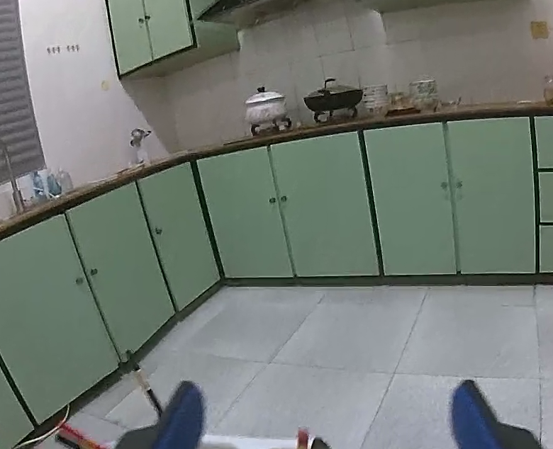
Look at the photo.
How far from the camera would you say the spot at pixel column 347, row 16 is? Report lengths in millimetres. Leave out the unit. 2217
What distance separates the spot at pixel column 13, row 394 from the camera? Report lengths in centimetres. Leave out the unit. 130.4
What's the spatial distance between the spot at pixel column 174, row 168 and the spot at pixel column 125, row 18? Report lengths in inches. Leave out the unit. 42.9
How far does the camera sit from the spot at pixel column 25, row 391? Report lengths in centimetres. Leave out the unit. 135.0
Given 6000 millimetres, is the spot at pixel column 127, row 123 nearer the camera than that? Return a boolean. True
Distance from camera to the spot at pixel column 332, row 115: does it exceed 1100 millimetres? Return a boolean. True
